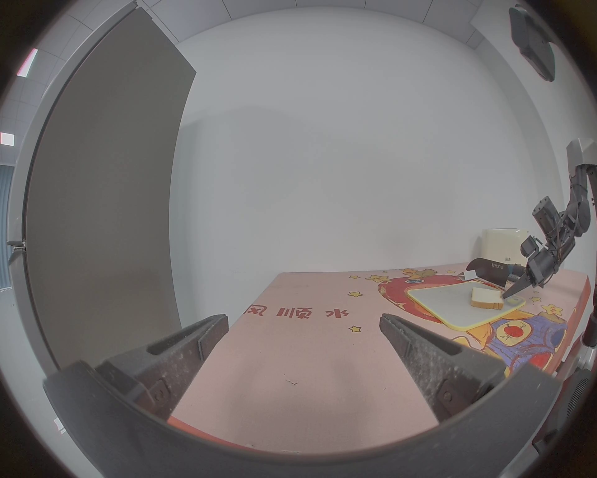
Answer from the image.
[request] Quick one: depth of pixel [204, 169] (meters)? Tell me briefly.
[reply] Looks like 0.599 metres.
[request] Is pixel [443, 306] or is pixel [257, 114] the farther one from the camera? Tell me briefly.
[reply] Pixel [257, 114] is deeper.
[request] Please tell me whether pixel [393, 297] or pixel [249, 180] is farther from the camera. Tell me briefly.
[reply] Pixel [249, 180], I'd say.
[request] Estimate how far pixel [331, 163] lies from pixel [393, 297] in the physical scene. Use meters. Tell me briefly.
[reply] It's about 0.502 metres.
[request] In three-dimensional space, how far apart are pixel [301, 233] and pixel [204, 169] (meters)? Tell me briefly.
[reply] Approximately 0.500 metres.
[request] Find the real distance, not the image one, between pixel [443, 306] and pixel [257, 114]. Use meters. Tell me briefly.
[reply] That's roughly 0.900 metres.
[request] Depth reading at pixel [301, 233] (meters)? Tell me briefly.
[reply] Somewhere near 0.586 metres.
[request] How far does the camera sit from pixel [331, 163] (meters)? Tell me briefly.
[reply] Estimated at 0.583 metres.
